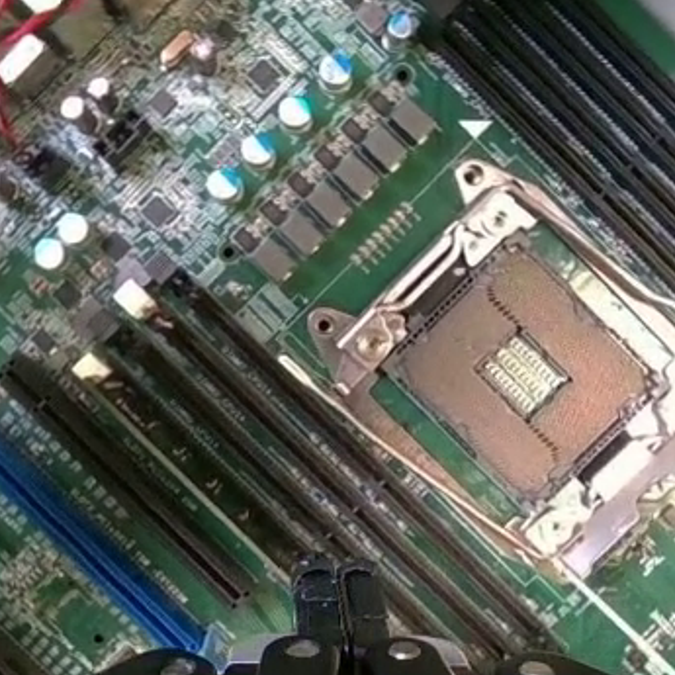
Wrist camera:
Query: Placing a thin print of this photo face up on a lightbox and looking down, which side would the processor chip at (511, 362) appear on: left or right?
Result: Right
Query: Which side edge, right or left, could the processor chip at (511, 362) reach with the shorter sideways trip?
Result: Right
